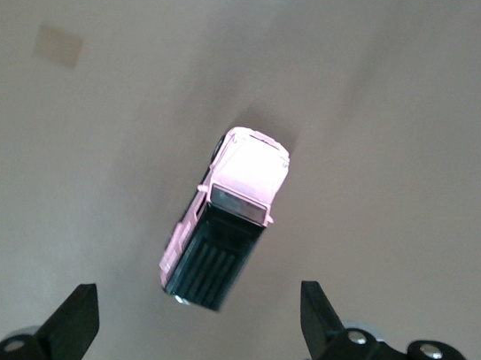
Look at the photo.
Q: Check whether the width of the black ribbed roof is under 4 in.
A: Yep
Q: What distance separates the black ribbed roof from the camera, in inches? A rough figure will do. Number only.
A: 9
Q: Depth to the table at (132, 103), please. In inches, please. A rough figure will do. Number only.
A: 10
